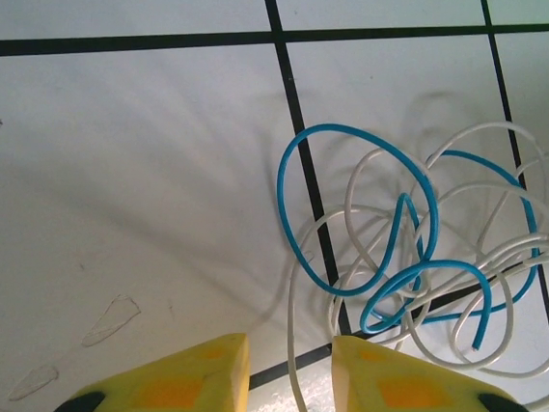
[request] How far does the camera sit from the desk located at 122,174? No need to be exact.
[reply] The camera is 10 cm from the desk located at 122,174.
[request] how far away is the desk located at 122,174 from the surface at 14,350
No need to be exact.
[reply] It comes to 5 cm.
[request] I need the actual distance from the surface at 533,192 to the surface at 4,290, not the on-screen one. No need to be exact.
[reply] About 19 cm.
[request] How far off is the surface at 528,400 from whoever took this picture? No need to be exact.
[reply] The surface at 528,400 sits about 15 cm away.
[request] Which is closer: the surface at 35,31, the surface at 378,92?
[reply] The surface at 35,31 is closer to the camera.
